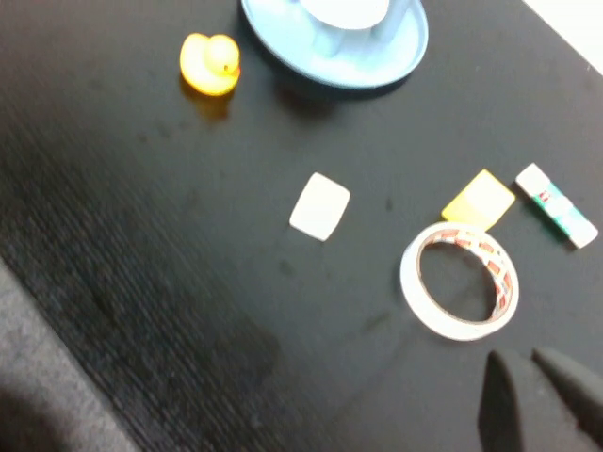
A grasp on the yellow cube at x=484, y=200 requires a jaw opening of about 4.6 centimetres.
